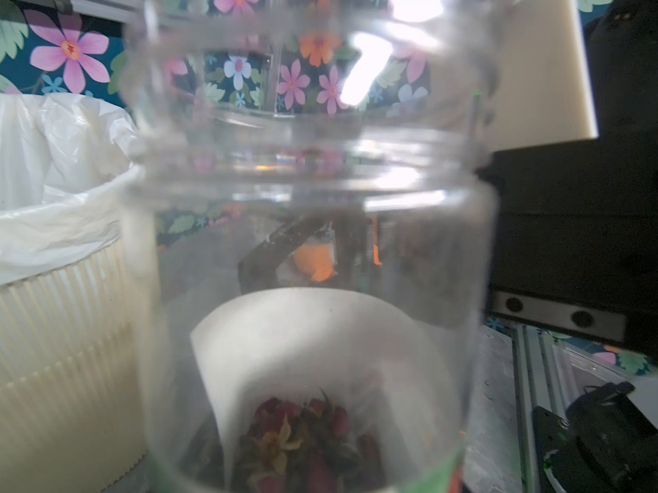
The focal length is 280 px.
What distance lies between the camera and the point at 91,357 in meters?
0.186

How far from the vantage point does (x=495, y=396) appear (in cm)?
47.5

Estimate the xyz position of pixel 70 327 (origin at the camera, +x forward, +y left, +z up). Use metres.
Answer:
(0.167, 0.166, -0.049)

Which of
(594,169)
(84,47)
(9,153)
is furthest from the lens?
(84,47)

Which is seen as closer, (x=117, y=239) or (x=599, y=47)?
(x=599, y=47)

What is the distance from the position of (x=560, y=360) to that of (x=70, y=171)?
2.719ft

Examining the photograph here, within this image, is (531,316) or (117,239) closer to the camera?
(531,316)

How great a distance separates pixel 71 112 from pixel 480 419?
634 mm

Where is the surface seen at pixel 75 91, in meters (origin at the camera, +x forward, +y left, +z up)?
(0.388, 0.377, 0.216)

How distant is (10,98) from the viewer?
9.52 inches

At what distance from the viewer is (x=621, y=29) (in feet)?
0.398

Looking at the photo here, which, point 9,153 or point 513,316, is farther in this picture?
point 9,153

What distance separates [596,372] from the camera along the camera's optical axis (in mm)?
561

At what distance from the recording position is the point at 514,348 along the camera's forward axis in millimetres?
582

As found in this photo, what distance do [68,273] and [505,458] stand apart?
531 mm

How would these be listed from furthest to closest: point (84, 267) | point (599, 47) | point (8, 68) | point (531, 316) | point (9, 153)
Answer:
point (8, 68), point (9, 153), point (84, 267), point (599, 47), point (531, 316)

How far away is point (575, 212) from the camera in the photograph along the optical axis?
88 millimetres

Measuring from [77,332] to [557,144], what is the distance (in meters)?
0.262

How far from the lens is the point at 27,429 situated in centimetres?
17.9

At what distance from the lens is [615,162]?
7.8 cm

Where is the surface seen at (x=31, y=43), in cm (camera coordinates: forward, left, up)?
(33.5, 38.6, 24.7)

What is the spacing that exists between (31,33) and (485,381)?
2.716 feet

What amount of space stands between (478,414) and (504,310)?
0.427 m
